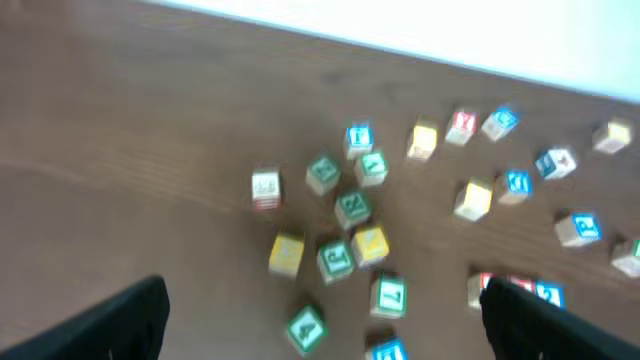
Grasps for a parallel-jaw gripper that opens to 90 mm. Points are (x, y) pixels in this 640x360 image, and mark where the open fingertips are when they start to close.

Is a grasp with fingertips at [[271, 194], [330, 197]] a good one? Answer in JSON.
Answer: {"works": false, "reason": "finger_hits_object"}

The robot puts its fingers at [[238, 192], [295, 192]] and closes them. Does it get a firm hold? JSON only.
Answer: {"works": true}

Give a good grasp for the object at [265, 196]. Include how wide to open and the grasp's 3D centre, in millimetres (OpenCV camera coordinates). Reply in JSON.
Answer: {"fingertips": [[245, 196], [289, 193]], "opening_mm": 52, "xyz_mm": [-65, 18, 389]}

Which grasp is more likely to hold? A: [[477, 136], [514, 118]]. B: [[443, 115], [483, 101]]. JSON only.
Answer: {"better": "A", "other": "misses"}

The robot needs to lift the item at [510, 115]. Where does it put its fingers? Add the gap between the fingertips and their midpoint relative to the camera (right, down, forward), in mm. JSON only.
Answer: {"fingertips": [[481, 116], [512, 138]], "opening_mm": 54, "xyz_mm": [259, -78, 480]}

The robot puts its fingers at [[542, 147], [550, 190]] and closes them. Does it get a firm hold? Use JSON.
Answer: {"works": true}

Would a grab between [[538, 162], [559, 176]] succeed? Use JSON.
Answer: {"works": false, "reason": "too_narrow"}

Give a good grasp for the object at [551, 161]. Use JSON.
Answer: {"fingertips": [[532, 158], [565, 181]]}

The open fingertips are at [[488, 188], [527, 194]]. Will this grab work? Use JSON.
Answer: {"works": true}

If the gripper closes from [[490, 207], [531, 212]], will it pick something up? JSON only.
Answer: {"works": false, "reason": "slips"}

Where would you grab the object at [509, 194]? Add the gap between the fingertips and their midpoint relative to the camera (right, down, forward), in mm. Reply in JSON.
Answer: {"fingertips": [[483, 181], [529, 209]], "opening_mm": 66, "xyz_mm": [241, 19, 424]}

